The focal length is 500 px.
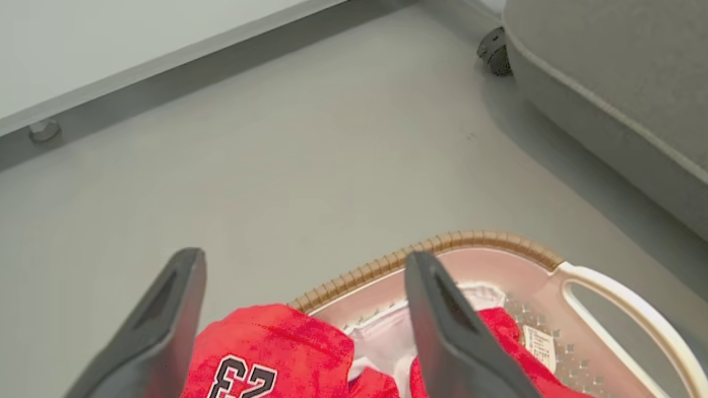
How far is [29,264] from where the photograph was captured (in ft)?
1.578

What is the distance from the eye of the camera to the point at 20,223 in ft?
1.683

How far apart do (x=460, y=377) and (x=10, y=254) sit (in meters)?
0.564

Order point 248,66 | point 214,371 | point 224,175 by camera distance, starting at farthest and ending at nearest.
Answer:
point 248,66, point 224,175, point 214,371

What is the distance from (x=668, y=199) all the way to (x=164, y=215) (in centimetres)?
49.6

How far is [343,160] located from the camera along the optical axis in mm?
584

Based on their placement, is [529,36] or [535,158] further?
[535,158]

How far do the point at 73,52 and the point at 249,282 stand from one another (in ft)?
1.032

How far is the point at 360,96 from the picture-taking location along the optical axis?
0.652 metres

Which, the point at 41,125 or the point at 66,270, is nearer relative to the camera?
the point at 66,270

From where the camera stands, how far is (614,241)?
527mm

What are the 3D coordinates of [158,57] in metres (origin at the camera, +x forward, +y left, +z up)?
(0.573, 0.229, 0.169)

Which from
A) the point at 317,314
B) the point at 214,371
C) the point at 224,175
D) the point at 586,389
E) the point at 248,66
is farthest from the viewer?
the point at 248,66

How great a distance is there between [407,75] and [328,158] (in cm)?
18.0

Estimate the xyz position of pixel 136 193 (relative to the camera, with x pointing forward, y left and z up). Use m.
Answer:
(0.545, 0.249, 0.008)

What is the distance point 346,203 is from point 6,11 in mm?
388

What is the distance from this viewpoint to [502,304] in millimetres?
361

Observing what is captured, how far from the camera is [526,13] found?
512mm

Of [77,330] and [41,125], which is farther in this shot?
[41,125]

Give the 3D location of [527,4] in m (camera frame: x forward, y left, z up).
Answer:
(0.506, -0.163, 0.184)

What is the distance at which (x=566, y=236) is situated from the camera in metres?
0.528

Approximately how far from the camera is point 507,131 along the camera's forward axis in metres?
0.620

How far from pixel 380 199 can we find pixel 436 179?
0.069 metres
